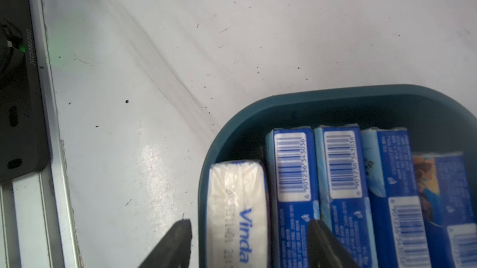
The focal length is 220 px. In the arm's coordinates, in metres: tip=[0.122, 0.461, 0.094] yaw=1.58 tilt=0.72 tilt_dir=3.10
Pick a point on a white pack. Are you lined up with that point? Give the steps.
White pack: at (238, 200)
Where the gripper would land, going straight down: (251, 232)
Error right in the image ≈ -0.007 m
Error up in the image ≈ 0.013 m
Image right, in the arm's axes = (cos(yaw), sin(yaw)) = (cos(1.58), sin(1.58)) = (-0.009, 1.000)
Image up, in the arm's axes = (-sin(yaw), cos(yaw)) = (-1.000, -0.009)
Move = error right × image right + error up × image up = -0.007 × (-0.009, 1.000) + 0.013 × (-1.000, -0.009) = (-0.013, -0.007) m
Target = tip + move = (0.122, 0.461) + (-0.013, -0.007) = (0.109, 0.454) m
Distance to move = √((-0.013)² + (-0.007)²) = 0.015 m
Lined up (within 0.02 m)? 0.015 < 0.02, so yes
